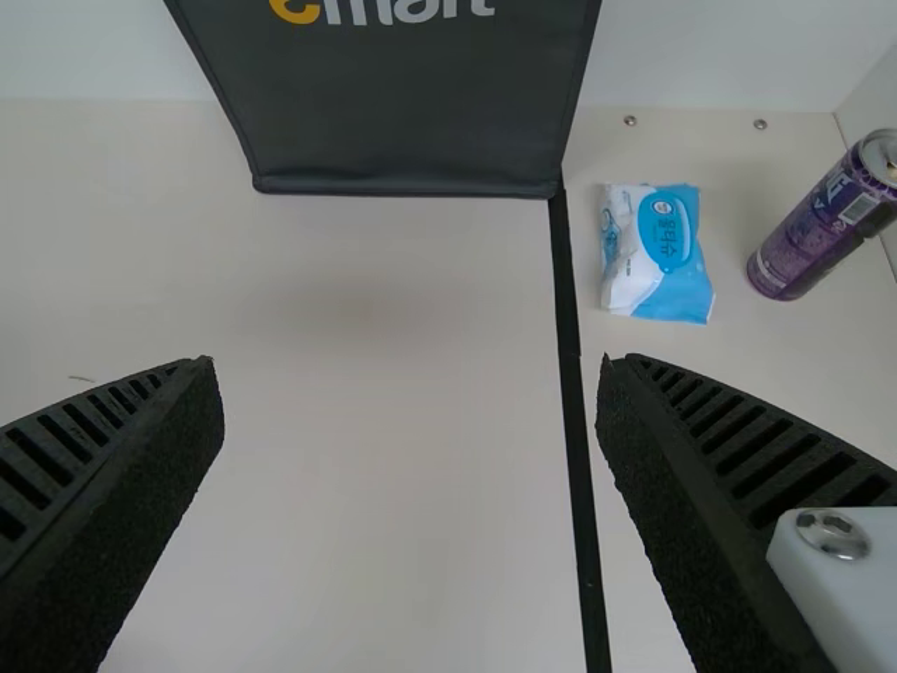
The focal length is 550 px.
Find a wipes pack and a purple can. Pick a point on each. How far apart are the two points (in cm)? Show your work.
Wipes pack: at (655, 253), depth: about 45.3 cm
Purple can: at (820, 232), depth: about 41.5 cm
Gap across the image: about 11.4 cm
Depth gap = 45.3 - 41.5 = 3.8 cm
Distance = sqrt(gap across the image^2 + depth gap^2) = sqrt(11.4^2 + 3.8^2) = 12.0 cm
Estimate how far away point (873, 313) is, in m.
0.497
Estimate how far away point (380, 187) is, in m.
0.534
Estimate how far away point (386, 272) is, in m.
0.506
